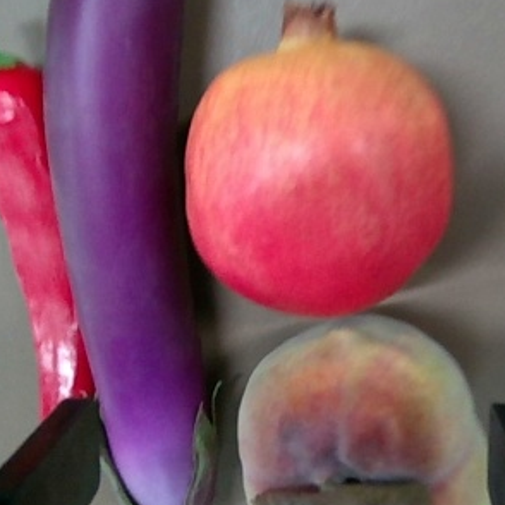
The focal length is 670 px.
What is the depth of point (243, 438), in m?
0.188
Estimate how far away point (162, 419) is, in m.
0.209
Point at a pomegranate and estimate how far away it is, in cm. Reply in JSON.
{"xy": [322, 148], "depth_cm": 16.0}
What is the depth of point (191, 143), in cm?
18.2
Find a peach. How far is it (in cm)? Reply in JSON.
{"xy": [363, 444], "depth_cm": 17.2}
